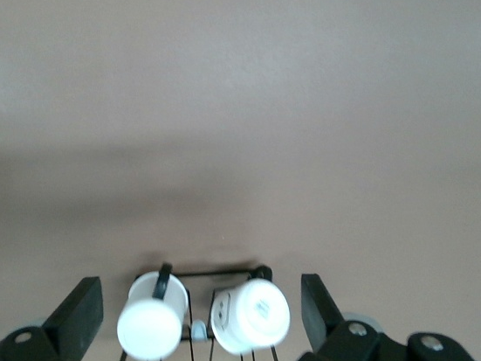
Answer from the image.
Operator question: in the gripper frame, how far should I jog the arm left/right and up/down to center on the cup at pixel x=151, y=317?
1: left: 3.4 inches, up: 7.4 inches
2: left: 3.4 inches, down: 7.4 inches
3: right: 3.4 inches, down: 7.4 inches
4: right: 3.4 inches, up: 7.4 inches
2: left: 3.4 inches, down: 7.4 inches

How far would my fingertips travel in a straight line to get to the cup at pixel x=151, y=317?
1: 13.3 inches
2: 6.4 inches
1: 13.3 inches

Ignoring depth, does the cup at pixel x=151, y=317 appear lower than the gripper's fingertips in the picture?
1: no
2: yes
2: yes

